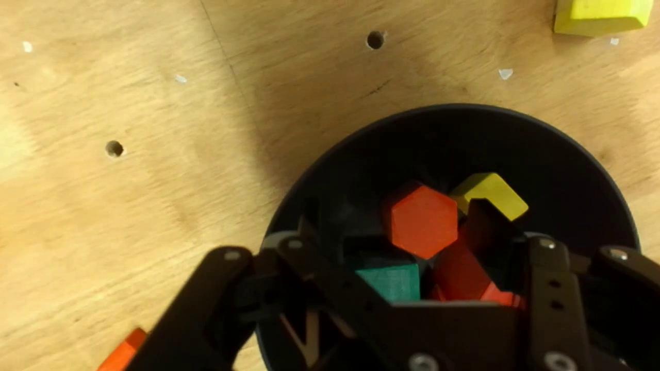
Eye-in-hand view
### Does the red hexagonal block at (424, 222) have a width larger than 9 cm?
no

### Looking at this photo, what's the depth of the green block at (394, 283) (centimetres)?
about 19.9 cm

